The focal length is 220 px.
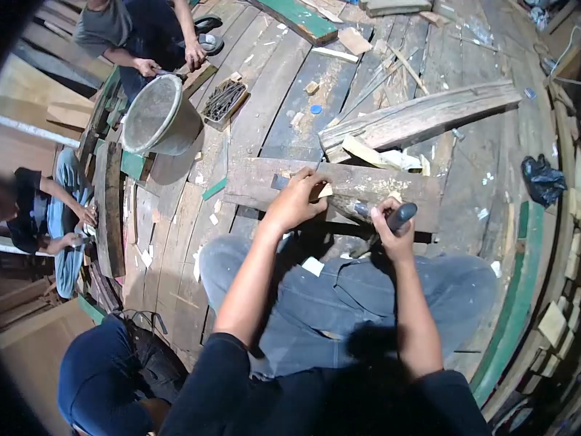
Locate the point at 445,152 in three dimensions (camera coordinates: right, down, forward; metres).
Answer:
(0.480, -0.204, 0.548)

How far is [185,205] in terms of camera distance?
28.95 inches

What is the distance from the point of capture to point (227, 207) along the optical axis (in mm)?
690

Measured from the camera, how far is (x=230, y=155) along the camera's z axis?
701 mm

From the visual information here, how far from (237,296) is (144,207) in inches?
28.86

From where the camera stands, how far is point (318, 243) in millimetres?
614

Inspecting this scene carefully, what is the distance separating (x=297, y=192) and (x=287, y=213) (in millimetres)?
40

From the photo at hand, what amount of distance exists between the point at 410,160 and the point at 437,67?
456 millimetres

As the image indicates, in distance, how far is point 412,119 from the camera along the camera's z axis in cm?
52.4

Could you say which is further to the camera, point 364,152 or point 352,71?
point 352,71

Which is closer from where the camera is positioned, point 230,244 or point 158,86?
point 230,244

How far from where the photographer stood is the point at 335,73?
2.092 ft

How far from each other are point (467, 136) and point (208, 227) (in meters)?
0.910

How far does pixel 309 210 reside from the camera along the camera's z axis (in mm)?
387

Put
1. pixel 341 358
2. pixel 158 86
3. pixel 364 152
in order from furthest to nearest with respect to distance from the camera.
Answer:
pixel 158 86, pixel 364 152, pixel 341 358

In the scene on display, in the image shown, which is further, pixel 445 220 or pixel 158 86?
pixel 158 86

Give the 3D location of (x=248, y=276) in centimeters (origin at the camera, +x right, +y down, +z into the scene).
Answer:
(-7.0, 9.5, 34.9)

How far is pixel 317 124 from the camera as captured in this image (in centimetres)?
63.6

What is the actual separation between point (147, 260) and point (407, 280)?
926mm

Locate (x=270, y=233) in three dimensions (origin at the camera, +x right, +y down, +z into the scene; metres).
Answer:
(-0.032, 0.026, 0.363)

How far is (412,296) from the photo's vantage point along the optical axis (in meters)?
0.327

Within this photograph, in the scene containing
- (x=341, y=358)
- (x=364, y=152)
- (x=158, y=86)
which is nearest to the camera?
(x=341, y=358)

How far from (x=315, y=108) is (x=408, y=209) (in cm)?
51.1
